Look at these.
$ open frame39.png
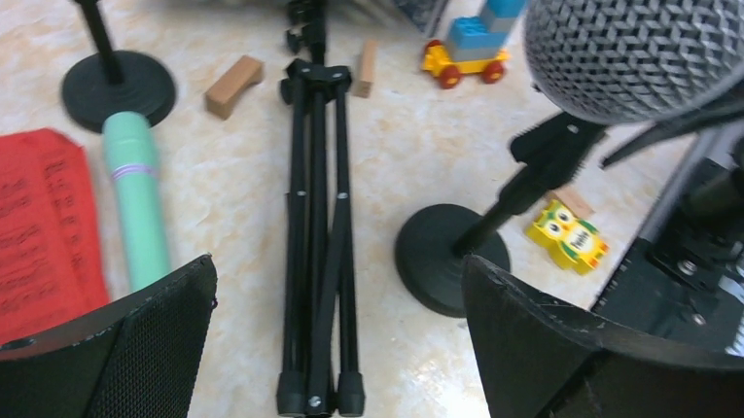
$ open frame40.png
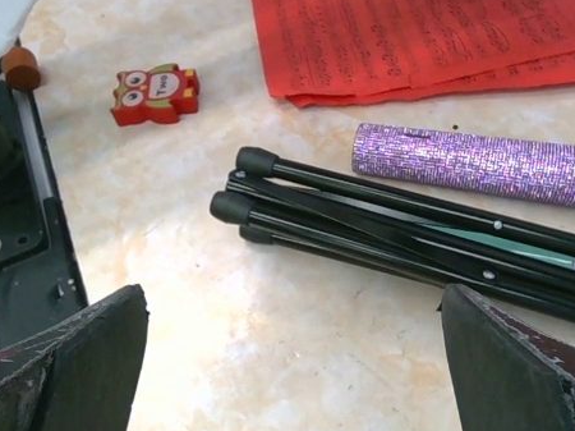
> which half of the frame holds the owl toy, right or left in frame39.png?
right
